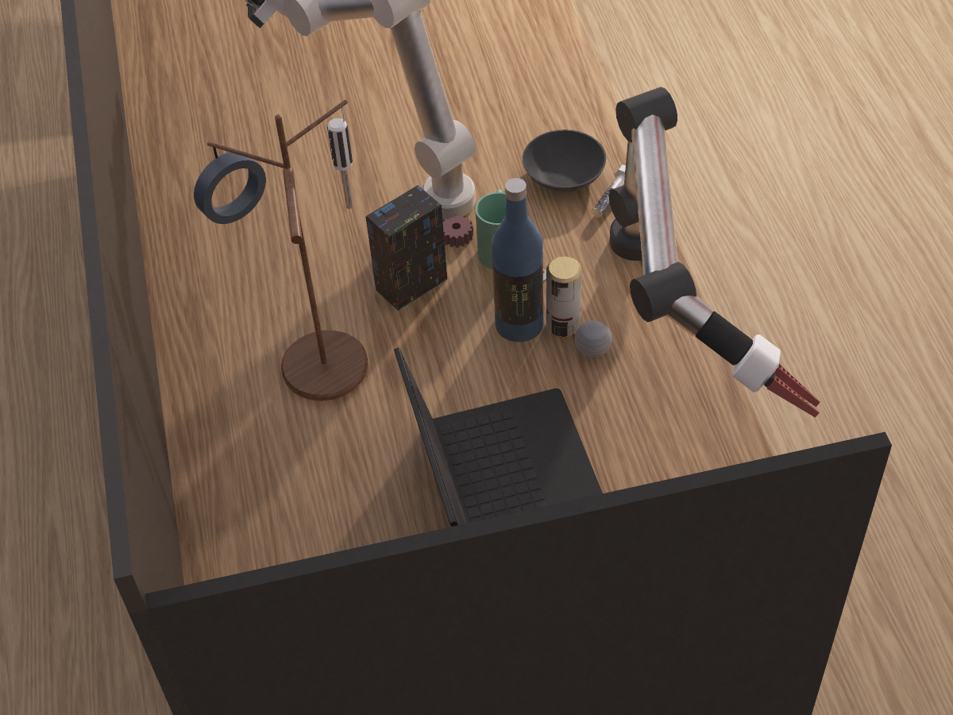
[request] How far is the spot at x=289, y=15 from where the picture was taken in feet? Reply in plain English.
[reply] Approximately 7.8 feet.
[request] Estimate the distance between the camera and the bottle at pixel x=518, y=269. Give it in feet. Reply in plain English.
[reply] It's 7.2 feet away.
[request] Need depth of the ball at pixel x=593, y=338 from the camera. Give it in feet. Reply in plain English.
[reply] Maybe 7.4 feet.
[request] What is the distance between the box at pixel x=407, y=247 and the gear at pixel x=457, y=230, measured point to point in feet? Reply in plain English.
[reply] They're about 0.6 feet apart.
[request] For this image, determine the depth of the box at pixel x=407, y=247. Give it in feet. Reply in plain English.
[reply] I'd say 7.6 feet.
[request] Give the depth of the spot at x=562, y=462 relative to the camera. Give it in feet. Reply in plain English.
[reply] Close to 7.1 feet.
